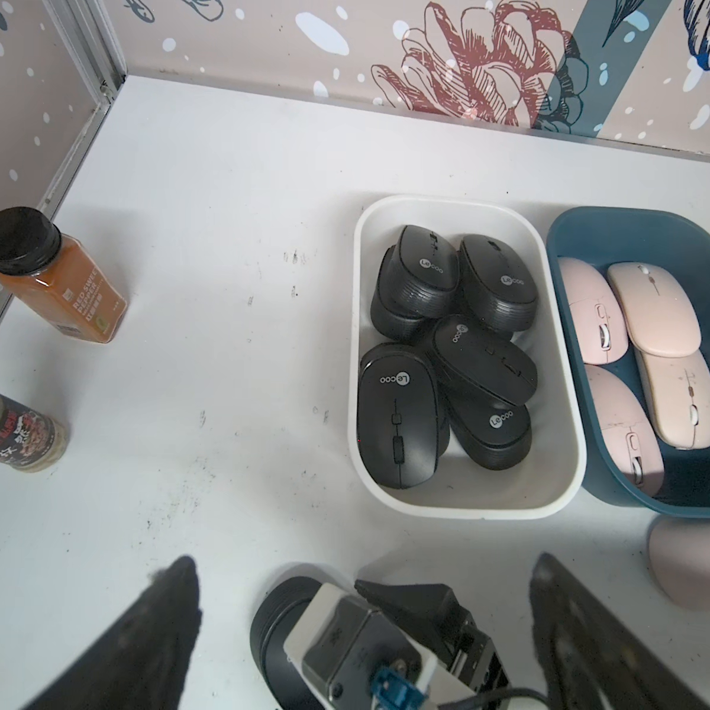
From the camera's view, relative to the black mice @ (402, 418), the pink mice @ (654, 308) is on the right.
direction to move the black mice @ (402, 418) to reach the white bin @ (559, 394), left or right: right
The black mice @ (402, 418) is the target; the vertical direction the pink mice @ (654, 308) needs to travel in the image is down.
